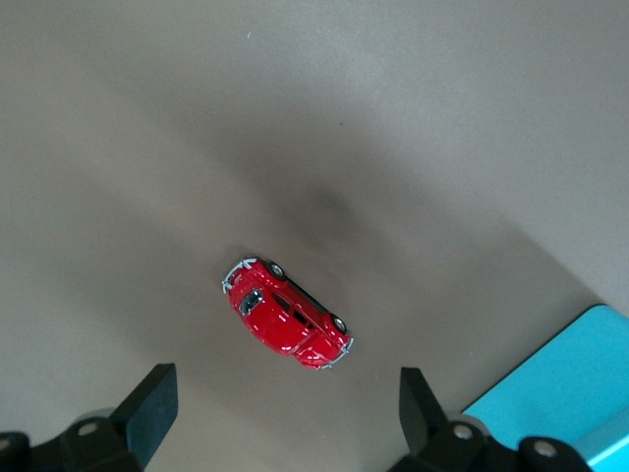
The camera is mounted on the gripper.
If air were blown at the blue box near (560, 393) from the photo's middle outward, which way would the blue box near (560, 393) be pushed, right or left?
right
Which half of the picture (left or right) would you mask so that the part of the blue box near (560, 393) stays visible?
left
